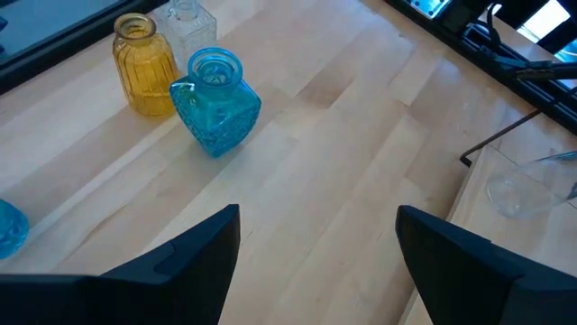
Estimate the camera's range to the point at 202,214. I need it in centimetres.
32.5 centimetres
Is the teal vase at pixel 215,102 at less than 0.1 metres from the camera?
nope
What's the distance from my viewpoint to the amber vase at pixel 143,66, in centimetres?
29.0 centimetres
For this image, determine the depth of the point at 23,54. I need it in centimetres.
33.5 centimetres
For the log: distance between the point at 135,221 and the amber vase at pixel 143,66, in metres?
0.160 metres
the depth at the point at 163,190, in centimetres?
32.5 centimetres
